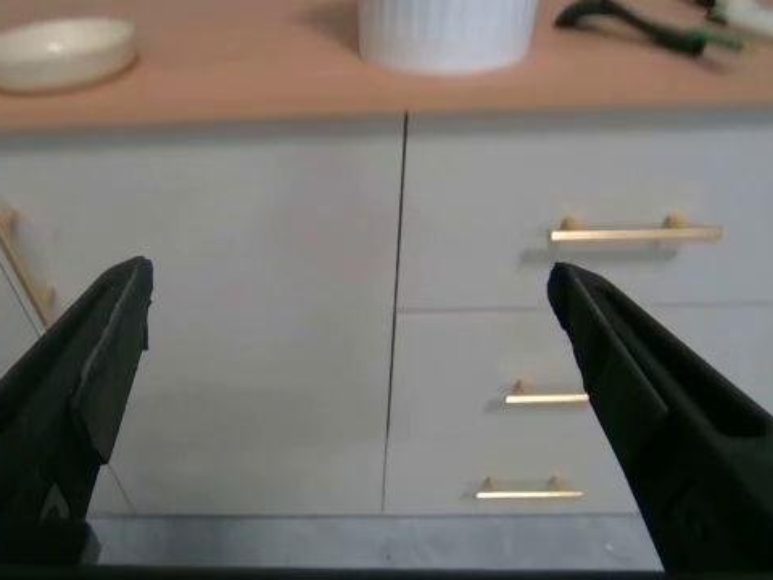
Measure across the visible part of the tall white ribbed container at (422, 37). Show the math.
Real span: about 12.8 cm
Edges: (361, 37), (532, 37)
Apparent span = 532 - 361 = 171 px
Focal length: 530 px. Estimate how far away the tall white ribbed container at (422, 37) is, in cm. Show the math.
Depth = focal length * real span / apparent span = 530 * 12.8 / 171 = 39.7 cm
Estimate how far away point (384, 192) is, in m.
0.436
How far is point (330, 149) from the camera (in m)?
0.410
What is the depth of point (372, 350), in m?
0.572
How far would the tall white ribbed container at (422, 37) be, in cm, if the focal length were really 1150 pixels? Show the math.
Depth = focal length * real span / apparent span = 1150 * 12.8 / 171 = 86.1 cm
